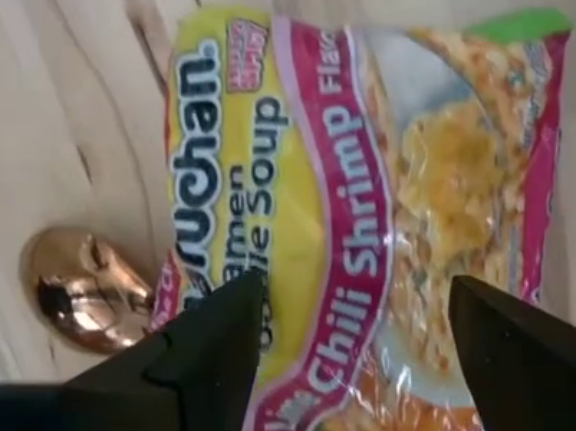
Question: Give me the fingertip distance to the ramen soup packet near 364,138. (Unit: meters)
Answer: About 0.039 m.

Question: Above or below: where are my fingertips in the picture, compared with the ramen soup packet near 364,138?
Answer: Below.

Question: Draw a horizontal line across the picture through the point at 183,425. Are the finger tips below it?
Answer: No.

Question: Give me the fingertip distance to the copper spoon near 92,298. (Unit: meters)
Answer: About 0.106 m.

